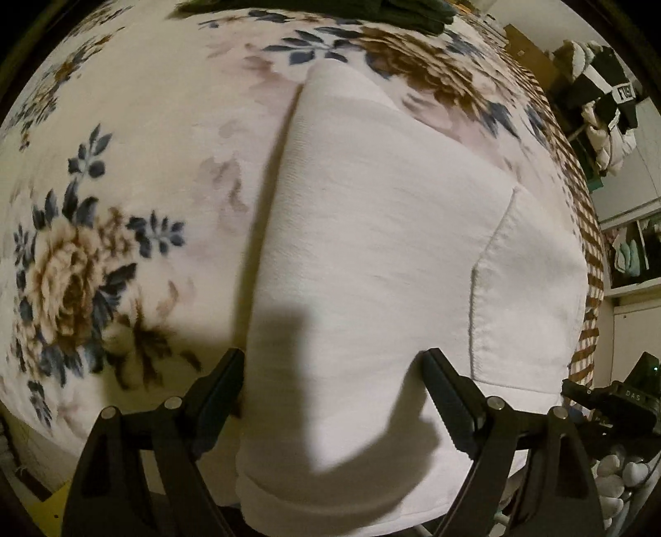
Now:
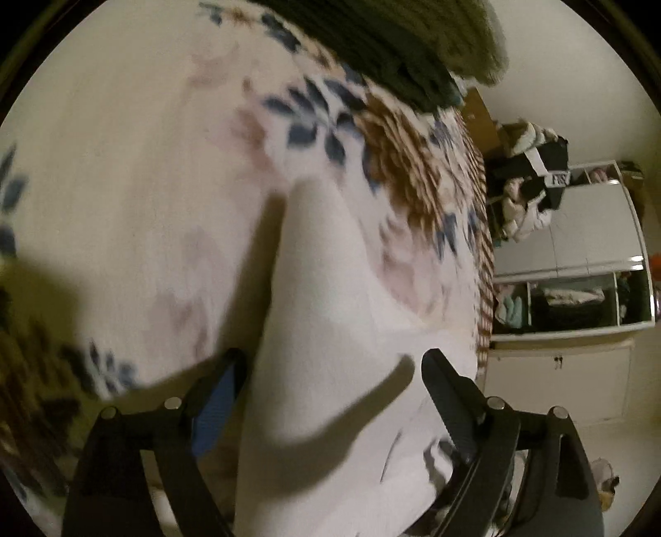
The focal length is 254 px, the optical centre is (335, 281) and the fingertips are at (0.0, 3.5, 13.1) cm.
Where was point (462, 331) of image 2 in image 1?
[555, 220]
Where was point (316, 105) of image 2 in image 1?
[311, 41]
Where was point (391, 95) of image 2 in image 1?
[391, 26]
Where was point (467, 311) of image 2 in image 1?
[556, 202]
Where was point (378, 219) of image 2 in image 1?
[398, 94]
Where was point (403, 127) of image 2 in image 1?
[410, 42]
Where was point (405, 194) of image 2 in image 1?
[425, 80]
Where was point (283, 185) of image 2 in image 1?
[294, 83]
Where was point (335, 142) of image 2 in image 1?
[335, 55]
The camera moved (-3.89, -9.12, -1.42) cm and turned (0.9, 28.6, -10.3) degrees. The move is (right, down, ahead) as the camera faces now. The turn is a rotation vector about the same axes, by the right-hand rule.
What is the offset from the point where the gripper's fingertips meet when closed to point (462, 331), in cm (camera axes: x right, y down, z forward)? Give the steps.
Match in image 1: (555, 220)
Lens distortion: too large to triangulate
Estimated depth ≈ 29.3 cm
Right of the camera ≈ 16.3 cm
Down from the camera ≈ 6.4 cm
Offset = (right, down, depth) - fingertips = (16.3, 6.4, 29.3) - (0.0, 3.5, 13.1) = (16.3, 2.9, 16.2) cm
If I closed now, would that point be between the fingertips? no
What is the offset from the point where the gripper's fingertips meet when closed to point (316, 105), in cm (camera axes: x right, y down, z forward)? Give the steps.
Match in image 1: (311, 41)
Lens distortion: too large to triangulate
Estimated depth ≈ 14.1 cm
Right of the camera ≈ -1.3 cm
Down from the camera ≈ -11.8 cm
Offset = (right, down, depth) - fingertips = (-1.3, -11.8, 14.1) - (0.0, 3.5, 13.1) = (-1.3, -15.3, 1.0) cm
If I closed now, would that point be between the fingertips? no
